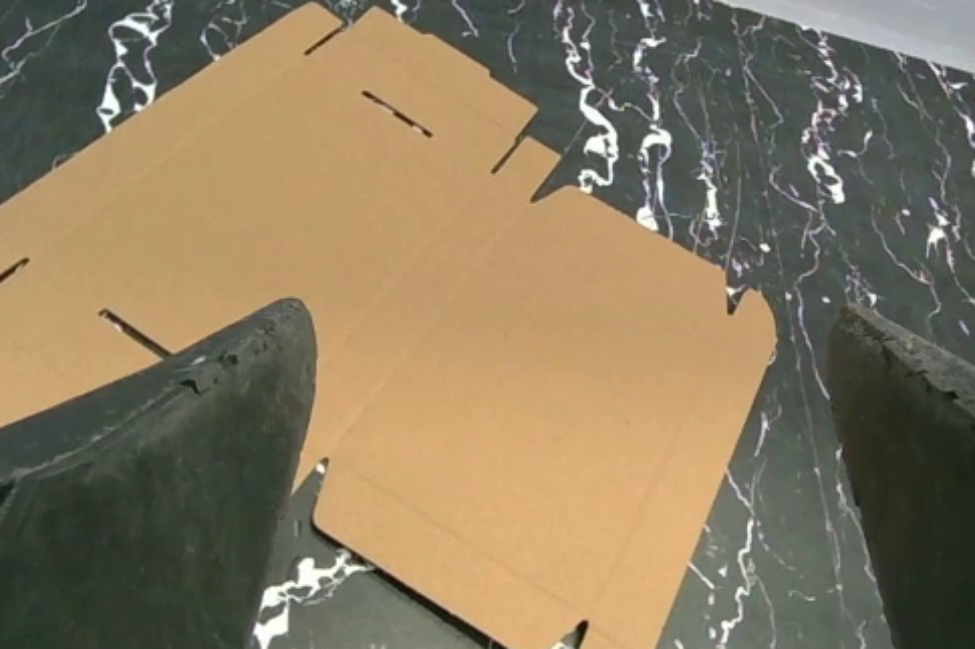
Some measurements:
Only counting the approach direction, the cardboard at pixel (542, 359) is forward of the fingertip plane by 5.8 inches.
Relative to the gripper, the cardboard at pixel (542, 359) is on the left.
